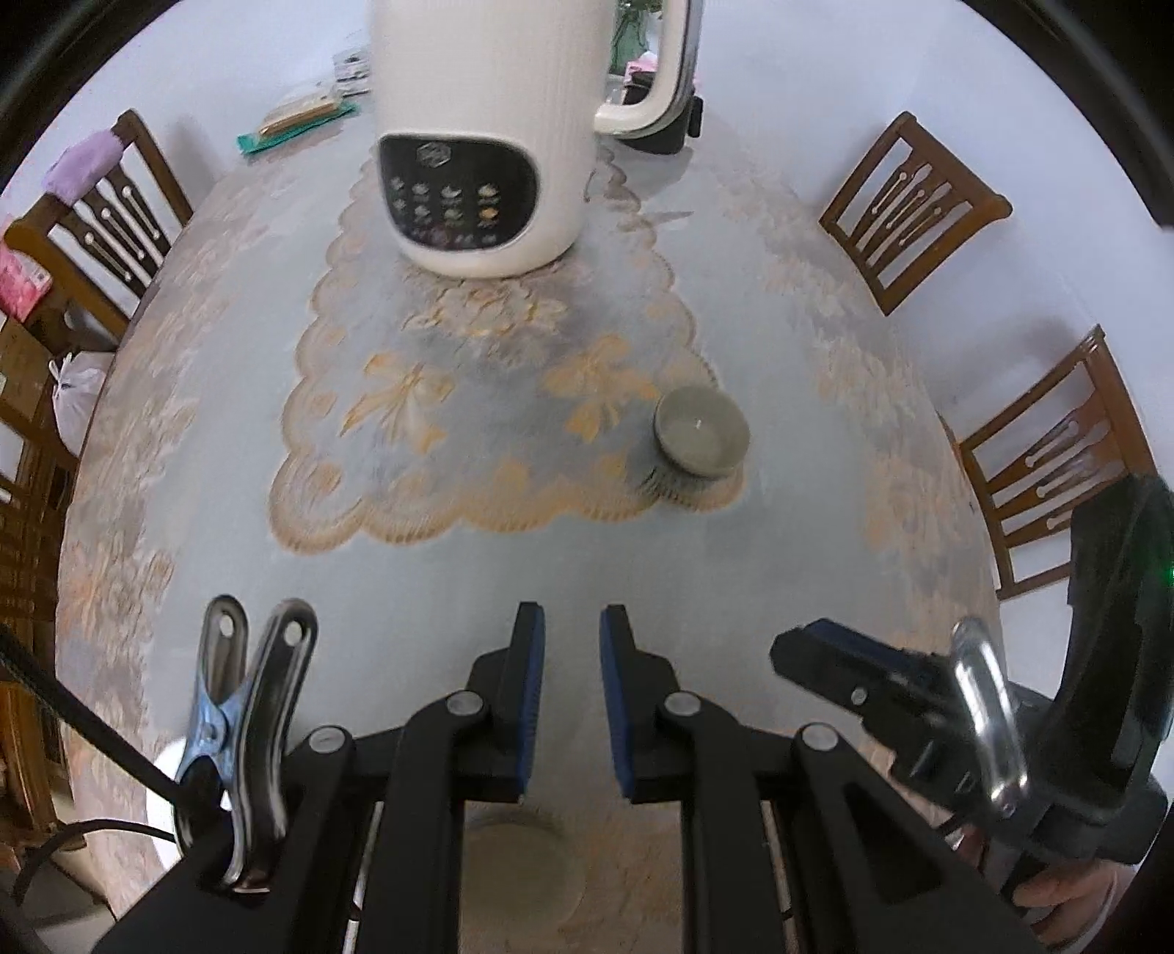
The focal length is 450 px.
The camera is 9.2 inches above the table.
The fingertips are 4.0 inches off the table.
